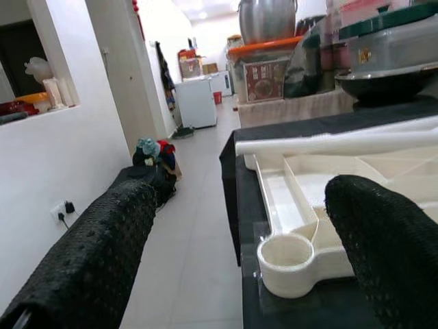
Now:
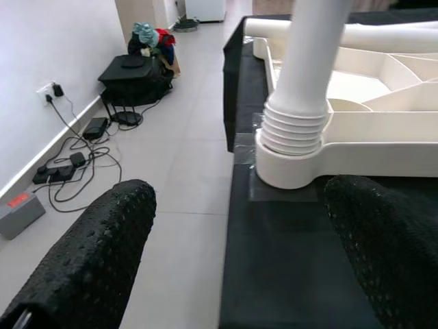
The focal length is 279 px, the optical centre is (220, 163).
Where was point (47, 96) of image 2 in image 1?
[60, 214]
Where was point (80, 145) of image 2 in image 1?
hidden
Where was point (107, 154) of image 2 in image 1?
hidden
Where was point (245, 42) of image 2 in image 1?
[238, 155]
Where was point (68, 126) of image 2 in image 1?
hidden
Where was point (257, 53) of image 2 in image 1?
[249, 165]
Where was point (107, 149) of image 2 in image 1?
hidden
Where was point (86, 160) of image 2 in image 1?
hidden
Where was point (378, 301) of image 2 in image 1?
on the gripper
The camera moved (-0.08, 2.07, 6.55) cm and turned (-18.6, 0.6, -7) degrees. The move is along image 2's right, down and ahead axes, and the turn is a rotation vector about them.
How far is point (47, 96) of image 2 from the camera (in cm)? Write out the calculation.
Match in image 1: (60, 214)
Lens distortion: small
With the camera's turn undone = (60, 214) rotated by (18.6, -0.6, 7) degrees = (56, 102)
Disparity in x = 56 - 47 = 9 px, too small to triangulate
Depth ≈ 140.1 cm
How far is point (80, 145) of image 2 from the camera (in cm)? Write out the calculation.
Match in image 1: hidden, so can't triangulate
Depth ≈ 154.6 cm
